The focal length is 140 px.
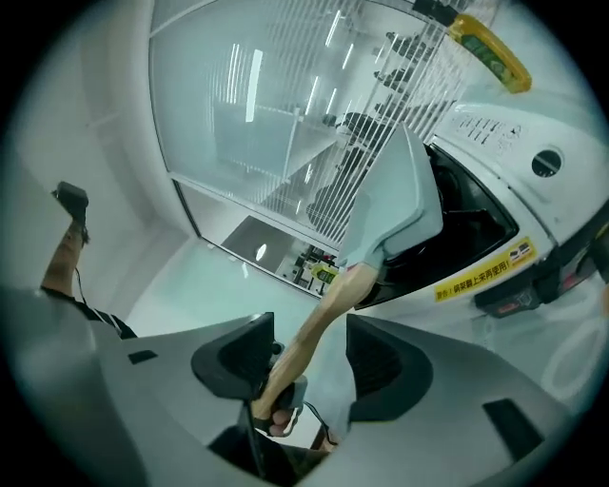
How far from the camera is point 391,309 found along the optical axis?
0.134m

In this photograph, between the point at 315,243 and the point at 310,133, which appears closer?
the point at 310,133

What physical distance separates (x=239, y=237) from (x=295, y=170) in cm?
172.1

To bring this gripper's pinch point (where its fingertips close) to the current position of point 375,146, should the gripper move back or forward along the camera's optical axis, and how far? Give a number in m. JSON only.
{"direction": "forward", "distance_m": 0.298}

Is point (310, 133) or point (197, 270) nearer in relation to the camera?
point (310, 133)

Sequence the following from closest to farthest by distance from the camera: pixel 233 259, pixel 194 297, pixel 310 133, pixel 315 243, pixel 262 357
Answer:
pixel 262 357, pixel 310 133, pixel 315 243, pixel 194 297, pixel 233 259

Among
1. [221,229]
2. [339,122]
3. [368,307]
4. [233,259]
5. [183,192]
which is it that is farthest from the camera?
[221,229]

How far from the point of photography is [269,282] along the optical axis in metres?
1.521

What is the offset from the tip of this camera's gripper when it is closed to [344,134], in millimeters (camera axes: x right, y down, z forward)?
(143, -435, 319)

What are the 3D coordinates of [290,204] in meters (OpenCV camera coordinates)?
(-0.082, -0.212, 0.750)

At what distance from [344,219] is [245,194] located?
23.29 inches

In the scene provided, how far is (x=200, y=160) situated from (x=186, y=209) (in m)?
0.786

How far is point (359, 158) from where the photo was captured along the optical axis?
1.521 ft

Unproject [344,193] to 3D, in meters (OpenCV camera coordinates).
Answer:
(0.167, -0.216, 0.591)

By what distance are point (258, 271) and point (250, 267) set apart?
0.326 ft

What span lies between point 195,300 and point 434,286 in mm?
1763

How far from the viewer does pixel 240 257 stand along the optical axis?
159.4 cm

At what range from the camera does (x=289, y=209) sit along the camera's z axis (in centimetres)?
78.3

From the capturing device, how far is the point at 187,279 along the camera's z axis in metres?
1.302

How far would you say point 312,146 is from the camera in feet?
1.640

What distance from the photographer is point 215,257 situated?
151.5 centimetres

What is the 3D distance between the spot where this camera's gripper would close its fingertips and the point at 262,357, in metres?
0.042

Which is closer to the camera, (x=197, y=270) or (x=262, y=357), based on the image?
(x=262, y=357)

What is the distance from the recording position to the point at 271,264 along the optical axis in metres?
3.623

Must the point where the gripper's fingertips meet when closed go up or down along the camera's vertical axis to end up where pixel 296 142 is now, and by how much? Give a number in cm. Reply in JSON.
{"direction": "up", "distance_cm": 45.9}

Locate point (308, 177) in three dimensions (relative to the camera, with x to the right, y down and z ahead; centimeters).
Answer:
(1.2, -29.4, 60.4)

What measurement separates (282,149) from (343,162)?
0.262 meters
